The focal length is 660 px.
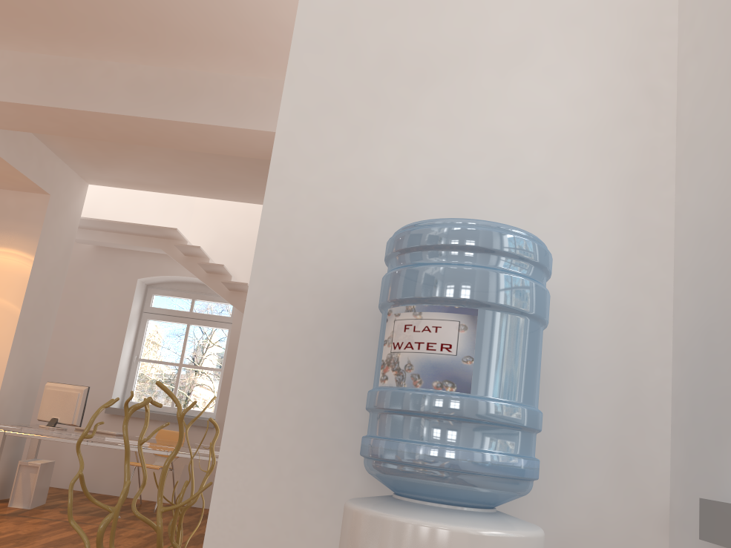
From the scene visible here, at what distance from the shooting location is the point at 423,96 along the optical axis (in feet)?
6.21

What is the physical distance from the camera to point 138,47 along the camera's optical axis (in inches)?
176

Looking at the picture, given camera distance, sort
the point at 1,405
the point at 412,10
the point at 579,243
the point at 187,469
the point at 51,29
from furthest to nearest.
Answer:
1. the point at 187,469
2. the point at 1,405
3. the point at 51,29
4. the point at 412,10
5. the point at 579,243

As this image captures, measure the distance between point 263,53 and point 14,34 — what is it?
1.75 metres

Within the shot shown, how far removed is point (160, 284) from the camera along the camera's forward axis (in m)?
8.73

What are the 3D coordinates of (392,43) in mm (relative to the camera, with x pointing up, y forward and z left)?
(678, 1936, -78)

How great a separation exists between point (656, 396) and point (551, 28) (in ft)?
3.56

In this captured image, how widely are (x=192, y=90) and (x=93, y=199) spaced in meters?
4.68

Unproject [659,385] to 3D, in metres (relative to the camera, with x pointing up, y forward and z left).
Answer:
(-0.29, 1.68, -0.75)

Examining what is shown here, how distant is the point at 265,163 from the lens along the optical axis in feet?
20.2

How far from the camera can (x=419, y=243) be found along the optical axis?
1365 mm

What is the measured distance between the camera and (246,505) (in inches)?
63.9

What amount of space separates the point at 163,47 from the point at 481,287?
3.84 m

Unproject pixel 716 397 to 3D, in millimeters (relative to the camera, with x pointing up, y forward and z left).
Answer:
(-273, 1452, -774)

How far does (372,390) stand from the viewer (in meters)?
1.38

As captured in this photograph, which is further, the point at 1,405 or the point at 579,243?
the point at 1,405

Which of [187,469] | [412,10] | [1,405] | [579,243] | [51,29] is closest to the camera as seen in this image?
[579,243]

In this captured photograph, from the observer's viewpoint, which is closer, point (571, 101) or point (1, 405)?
point (571, 101)

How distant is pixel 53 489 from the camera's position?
24.8 feet

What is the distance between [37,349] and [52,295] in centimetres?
58

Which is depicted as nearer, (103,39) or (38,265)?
(103,39)

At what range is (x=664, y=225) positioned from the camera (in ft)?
5.87

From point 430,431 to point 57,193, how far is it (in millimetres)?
6513
